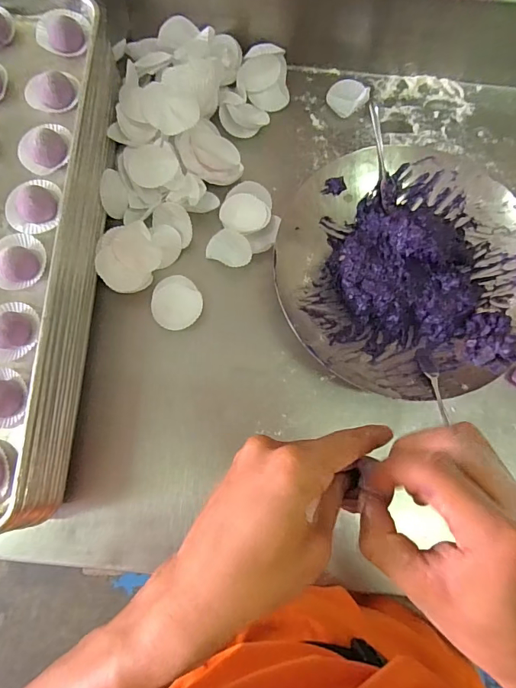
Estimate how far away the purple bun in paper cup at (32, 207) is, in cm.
45.7
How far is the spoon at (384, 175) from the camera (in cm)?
53.3
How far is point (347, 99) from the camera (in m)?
0.60
